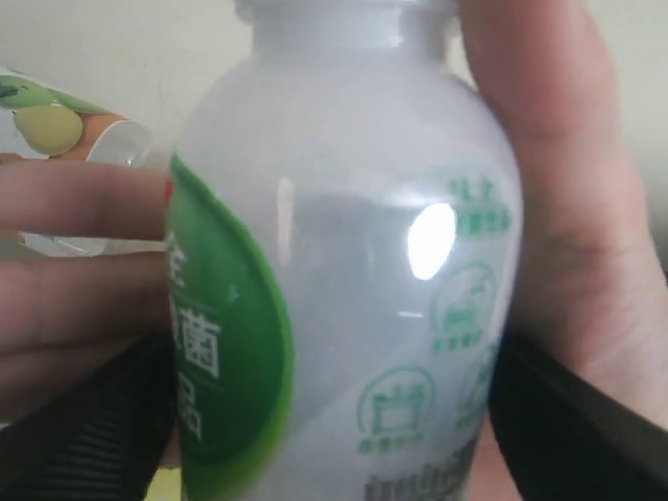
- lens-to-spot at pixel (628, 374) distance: 9.5 cm
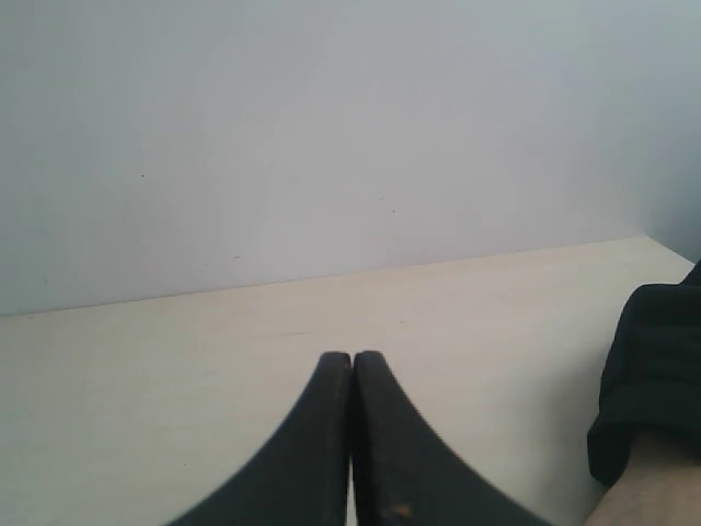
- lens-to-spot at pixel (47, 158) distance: 64.8 cm
